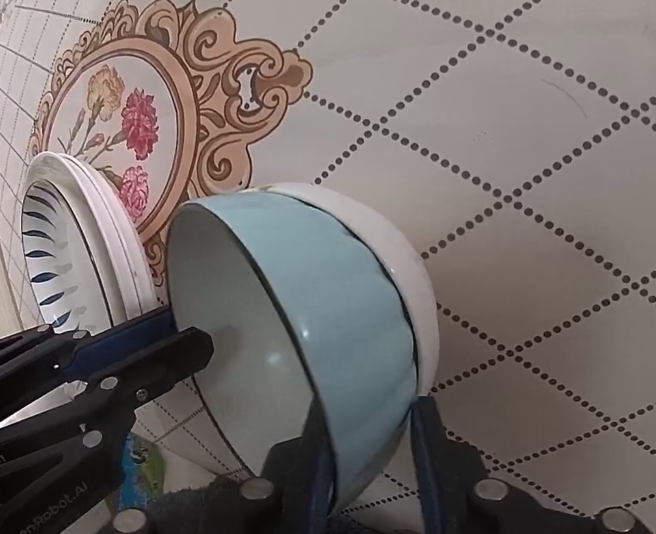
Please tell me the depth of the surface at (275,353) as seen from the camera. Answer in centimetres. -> Roughly 17.9 cm from the viewpoint.
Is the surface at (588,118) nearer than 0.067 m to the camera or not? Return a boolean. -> False
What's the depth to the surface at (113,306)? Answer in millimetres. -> 233 mm or so.
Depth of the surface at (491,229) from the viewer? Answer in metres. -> 0.160 m from the camera.
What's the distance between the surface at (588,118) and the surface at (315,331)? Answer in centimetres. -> approx 12.4 cm
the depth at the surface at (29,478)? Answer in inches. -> The surface at (29,478) sits about 3.6 in away.
